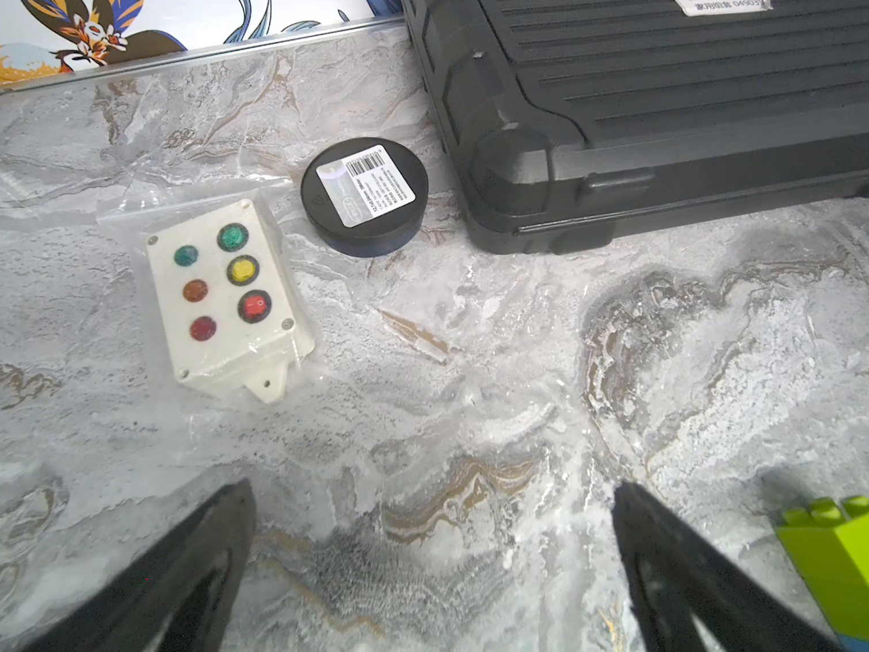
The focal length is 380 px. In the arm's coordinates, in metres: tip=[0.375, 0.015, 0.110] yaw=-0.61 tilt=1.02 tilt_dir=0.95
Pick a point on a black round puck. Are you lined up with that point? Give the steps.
Black round puck: at (351, 187)
Spot straight below the gripper: (428, 522)
Error right in the picture: about -0.051 m
Error up in the picture: about 0.176 m
Picture right, in the arm's axes = (cos(yaw), sin(yaw)) = (cos(-0.61), sin(-0.61)) = (0.820, -0.573)
Picture up, in the arm's axes = (-sin(yaw), cos(yaw)) = (0.573, 0.820)
Move = error right * picture right + error up * picture up = -0.051 * (0.820, -0.573) + 0.176 * (0.573, 0.820) = (0.059, 0.174) m
Goal = tip + move = (0.375, 0.015) + (0.059, 0.174) = (0.434, 0.189) m
Distance to move = sqrt(0.059^2 + 0.174^2) = 0.184 m
Lined up (within 0.02 m)? 0.184 >= 0.02, so no
